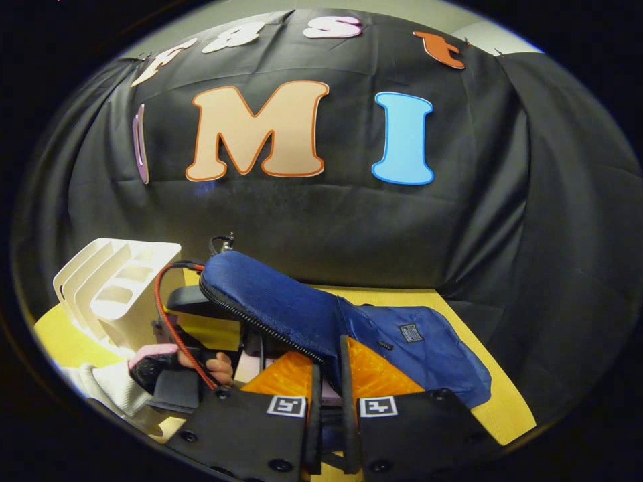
Point (264,232) has a depth from the camera of 589 millimeters.
Point (479,270) is at a depth of 582 millimeters.
The 3D distance between point (153,233) and point (479,270) comes to 1142 millimeters.
